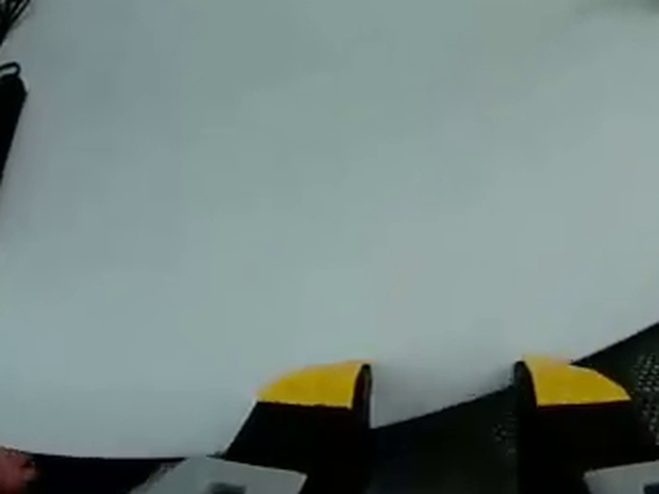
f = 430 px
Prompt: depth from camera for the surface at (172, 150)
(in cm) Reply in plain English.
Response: The camera is 17.8 centimeters from the surface at (172, 150).

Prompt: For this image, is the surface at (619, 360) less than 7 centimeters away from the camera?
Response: no

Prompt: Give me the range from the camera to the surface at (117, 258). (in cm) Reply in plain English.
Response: 17.2 centimeters, roughly.

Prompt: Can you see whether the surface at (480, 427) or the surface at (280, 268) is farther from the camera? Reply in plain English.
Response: It's the surface at (280, 268).

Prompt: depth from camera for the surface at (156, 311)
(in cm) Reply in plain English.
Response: 16.1 centimeters from the camera.

